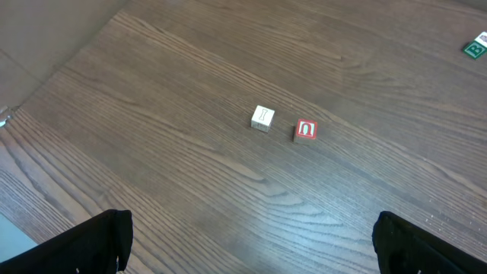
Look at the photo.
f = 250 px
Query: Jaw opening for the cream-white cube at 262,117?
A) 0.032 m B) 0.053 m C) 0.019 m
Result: A)
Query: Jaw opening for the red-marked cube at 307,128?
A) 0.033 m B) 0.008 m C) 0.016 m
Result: A)
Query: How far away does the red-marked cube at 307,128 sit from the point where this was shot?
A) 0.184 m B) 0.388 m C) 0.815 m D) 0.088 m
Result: B)
